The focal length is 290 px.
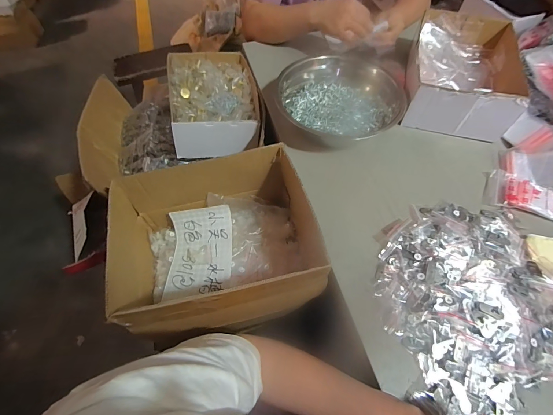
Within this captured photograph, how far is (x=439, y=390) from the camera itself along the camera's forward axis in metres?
0.370

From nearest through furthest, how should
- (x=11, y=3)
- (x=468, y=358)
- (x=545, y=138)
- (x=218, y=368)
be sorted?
(x=218, y=368) < (x=468, y=358) < (x=545, y=138) < (x=11, y=3)

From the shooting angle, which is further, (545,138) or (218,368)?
(545,138)

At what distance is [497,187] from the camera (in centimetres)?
52.8

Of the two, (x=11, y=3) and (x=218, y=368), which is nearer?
(x=218, y=368)

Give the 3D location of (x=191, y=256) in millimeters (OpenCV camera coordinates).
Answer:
(-173, 98, 586)

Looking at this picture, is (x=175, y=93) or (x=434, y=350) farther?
(x=175, y=93)

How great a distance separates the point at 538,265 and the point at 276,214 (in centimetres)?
45.4

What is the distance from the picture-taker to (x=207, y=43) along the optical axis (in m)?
2.042

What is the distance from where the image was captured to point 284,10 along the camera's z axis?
0.688 m

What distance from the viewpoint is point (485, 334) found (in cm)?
38.5

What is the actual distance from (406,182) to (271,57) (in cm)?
47.2

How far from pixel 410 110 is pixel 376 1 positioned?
2.991 ft

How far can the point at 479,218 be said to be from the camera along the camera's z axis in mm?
493

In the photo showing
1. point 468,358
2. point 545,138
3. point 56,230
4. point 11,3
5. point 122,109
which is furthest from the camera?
point 11,3

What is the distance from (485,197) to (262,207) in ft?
1.396

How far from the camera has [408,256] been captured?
0.450m

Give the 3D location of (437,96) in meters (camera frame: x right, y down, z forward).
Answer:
(0.299, -0.207, 0.543)

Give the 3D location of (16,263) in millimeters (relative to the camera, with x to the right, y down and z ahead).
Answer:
(-1289, 276, 1438)

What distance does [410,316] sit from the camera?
0.409m

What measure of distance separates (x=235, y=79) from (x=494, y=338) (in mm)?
717

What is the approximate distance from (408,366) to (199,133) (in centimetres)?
54.9

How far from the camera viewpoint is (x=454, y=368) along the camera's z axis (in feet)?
1.229
